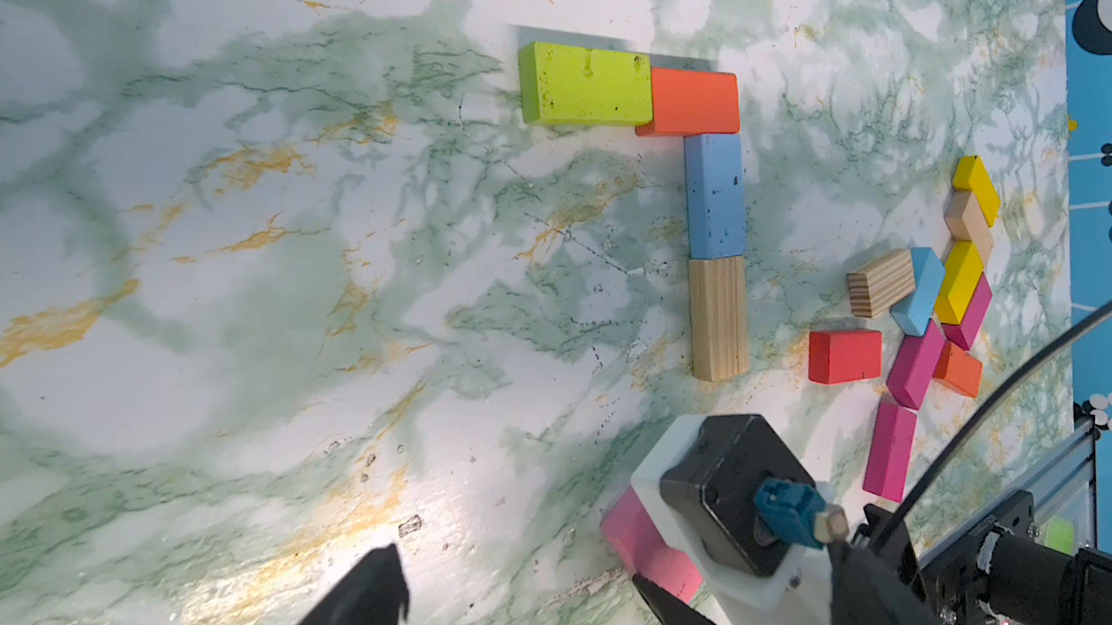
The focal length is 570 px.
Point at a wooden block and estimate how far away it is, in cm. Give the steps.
Pixel: (712, 277)
Opposite edges: (715, 259), (722, 380)
Size in pixels = √((722 - 715)² + (380 - 259)²) = 121 px
Actual size ≈ 6.0 cm
Depth = focal length · actual size / size in pixels = 570 · 6.0 / 121 = 28.3 cm
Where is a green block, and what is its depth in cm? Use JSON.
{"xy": [581, 86], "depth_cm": 24.5}
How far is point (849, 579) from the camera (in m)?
0.088
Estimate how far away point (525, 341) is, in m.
0.247
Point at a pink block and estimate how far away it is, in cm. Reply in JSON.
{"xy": [649, 557], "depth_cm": 26.7}
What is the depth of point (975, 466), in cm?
51.2
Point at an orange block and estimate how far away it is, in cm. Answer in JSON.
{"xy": [695, 97], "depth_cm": 28.4}
